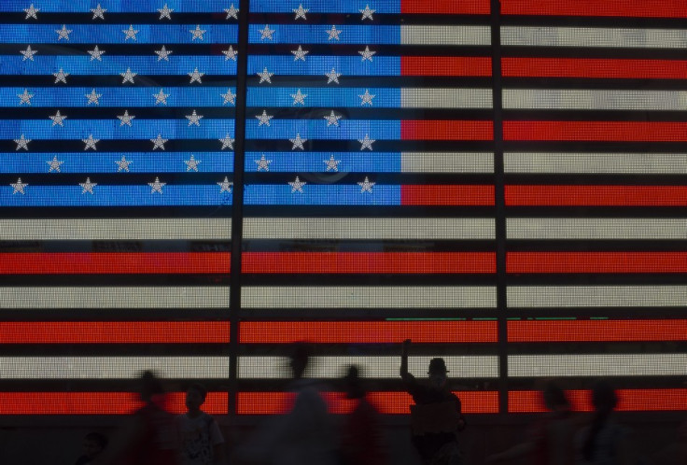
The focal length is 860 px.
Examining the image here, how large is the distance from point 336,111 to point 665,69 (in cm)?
470

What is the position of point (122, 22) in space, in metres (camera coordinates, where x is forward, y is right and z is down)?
(12.02, -3.08, -2.92)

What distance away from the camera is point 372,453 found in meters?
6.72

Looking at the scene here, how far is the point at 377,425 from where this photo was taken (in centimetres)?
706

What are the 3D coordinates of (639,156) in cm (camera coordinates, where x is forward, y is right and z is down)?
(1195, 411, -105)

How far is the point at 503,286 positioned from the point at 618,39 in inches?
153

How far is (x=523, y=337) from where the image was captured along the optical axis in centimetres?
1154

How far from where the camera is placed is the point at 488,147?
11.8 m

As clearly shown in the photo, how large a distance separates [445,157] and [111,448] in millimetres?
6601

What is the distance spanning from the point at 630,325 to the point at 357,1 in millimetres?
5832

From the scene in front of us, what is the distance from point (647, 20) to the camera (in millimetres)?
12266

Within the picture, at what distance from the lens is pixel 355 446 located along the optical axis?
648 centimetres

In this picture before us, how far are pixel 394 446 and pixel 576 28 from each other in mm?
6312

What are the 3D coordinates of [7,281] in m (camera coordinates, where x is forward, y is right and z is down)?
(11.59, -4.52, 0.66)

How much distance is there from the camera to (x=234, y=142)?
11.7 metres

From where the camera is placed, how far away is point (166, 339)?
1142 centimetres

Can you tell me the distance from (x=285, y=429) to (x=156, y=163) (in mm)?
6710

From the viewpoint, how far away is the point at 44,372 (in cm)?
1141
